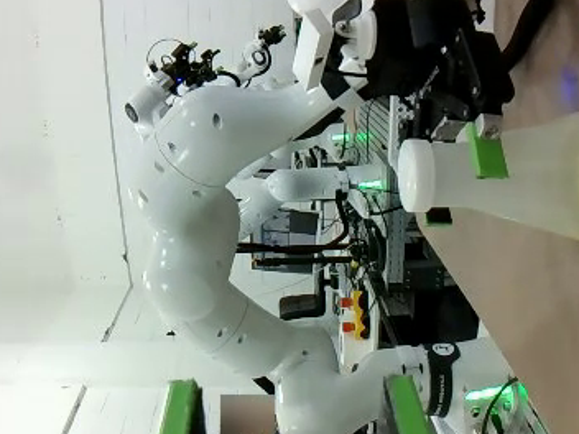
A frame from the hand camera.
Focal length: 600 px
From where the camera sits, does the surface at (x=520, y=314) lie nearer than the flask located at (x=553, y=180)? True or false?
false

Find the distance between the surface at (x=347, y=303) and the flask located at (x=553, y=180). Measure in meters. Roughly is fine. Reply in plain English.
The Euclidean distance from the surface at (x=347, y=303) to the flask located at (x=553, y=180) measures 1.9 m.

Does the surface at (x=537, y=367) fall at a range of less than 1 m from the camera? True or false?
true

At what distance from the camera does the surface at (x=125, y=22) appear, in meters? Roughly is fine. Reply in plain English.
As far as I can tell, the surface at (x=125, y=22) is 3.8 m from the camera.

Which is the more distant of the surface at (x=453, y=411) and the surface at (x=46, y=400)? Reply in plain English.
When the surface at (x=453, y=411) and the surface at (x=46, y=400) are compared by camera distance, the farther is the surface at (x=46, y=400).

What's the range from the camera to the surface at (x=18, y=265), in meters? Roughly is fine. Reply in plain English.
As far as I can tell, the surface at (x=18, y=265) is 4.4 m from the camera.

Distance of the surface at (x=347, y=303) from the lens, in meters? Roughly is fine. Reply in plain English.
In camera coordinates, the surface at (x=347, y=303) has a depth of 2.3 m.

